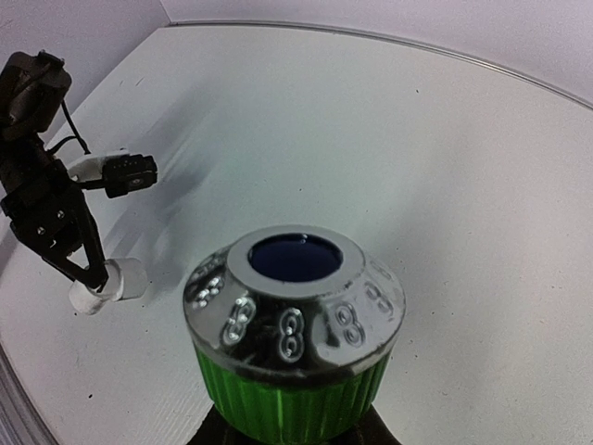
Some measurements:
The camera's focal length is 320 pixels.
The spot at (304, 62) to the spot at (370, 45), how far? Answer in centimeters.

About 10.4 centimeters apart.

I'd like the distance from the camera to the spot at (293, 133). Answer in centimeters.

Roughly 36.8 centimeters from the viewpoint.

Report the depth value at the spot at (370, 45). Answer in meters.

The spot at (370, 45) sits about 0.420 meters away.

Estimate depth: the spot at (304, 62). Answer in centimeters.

That's 43.0 centimeters.

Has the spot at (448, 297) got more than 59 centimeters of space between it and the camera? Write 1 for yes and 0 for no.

0

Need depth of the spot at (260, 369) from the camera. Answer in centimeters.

Around 4.6 centimeters.

